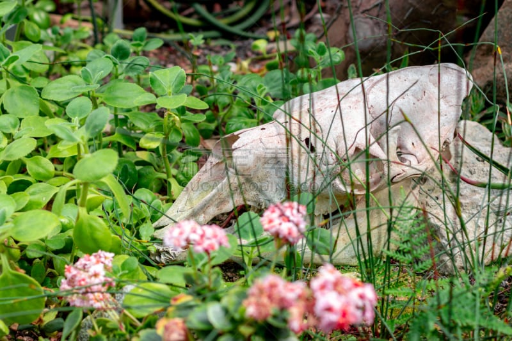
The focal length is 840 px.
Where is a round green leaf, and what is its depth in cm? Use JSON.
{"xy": [33, 225], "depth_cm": 89.6}
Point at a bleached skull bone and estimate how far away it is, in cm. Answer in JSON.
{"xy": [333, 145], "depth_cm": 110.0}
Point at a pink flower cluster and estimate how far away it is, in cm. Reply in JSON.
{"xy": [313, 301], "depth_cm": 76.4}
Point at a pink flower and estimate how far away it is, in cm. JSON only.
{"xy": [341, 300], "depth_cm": 70.1}
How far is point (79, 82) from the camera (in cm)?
115.4
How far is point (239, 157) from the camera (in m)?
1.100
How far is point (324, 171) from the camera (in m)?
1.084
